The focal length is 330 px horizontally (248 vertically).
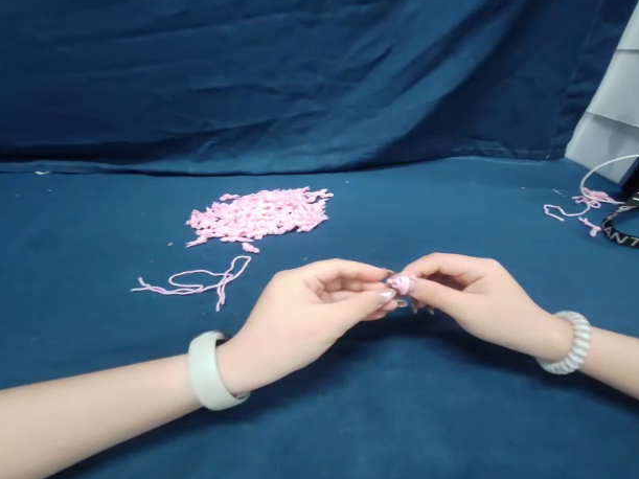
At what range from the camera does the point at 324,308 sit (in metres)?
0.21

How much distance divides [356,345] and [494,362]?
0.11 meters

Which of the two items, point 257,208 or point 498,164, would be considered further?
point 498,164

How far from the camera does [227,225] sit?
47.7 centimetres

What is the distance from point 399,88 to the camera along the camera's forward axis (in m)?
0.55

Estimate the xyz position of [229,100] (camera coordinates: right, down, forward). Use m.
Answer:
(-0.160, -0.332, 0.599)

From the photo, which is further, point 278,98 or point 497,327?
point 278,98

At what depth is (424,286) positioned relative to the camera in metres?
0.23

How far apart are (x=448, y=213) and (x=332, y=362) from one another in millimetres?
329

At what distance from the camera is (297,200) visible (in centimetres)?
50.8

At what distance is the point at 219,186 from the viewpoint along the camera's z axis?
2.070ft

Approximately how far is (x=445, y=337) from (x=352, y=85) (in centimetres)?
55.5

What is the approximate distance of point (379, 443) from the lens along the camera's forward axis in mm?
216

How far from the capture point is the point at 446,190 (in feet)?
1.81

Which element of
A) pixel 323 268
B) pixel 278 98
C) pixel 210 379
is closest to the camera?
pixel 210 379

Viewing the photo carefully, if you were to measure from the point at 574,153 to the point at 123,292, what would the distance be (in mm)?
846

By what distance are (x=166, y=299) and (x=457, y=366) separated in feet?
0.95

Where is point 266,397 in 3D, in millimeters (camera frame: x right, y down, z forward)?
(-37, 152, 252)

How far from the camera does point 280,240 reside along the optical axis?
1.454 feet

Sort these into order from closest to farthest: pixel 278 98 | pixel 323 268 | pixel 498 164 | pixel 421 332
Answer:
pixel 323 268, pixel 421 332, pixel 278 98, pixel 498 164

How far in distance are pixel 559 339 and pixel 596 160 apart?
1.991ft

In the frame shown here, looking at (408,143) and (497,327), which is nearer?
(497,327)

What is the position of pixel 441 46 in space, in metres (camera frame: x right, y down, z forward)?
(0.195, -0.410, 0.489)
